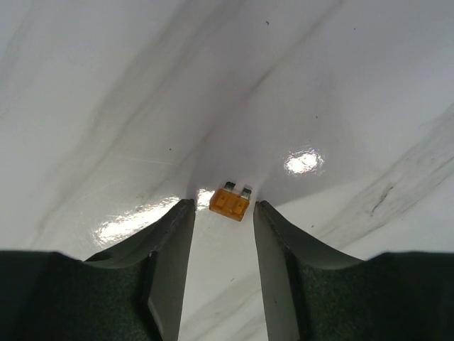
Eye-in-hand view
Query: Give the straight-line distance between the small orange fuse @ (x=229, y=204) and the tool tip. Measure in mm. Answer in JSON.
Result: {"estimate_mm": 6}
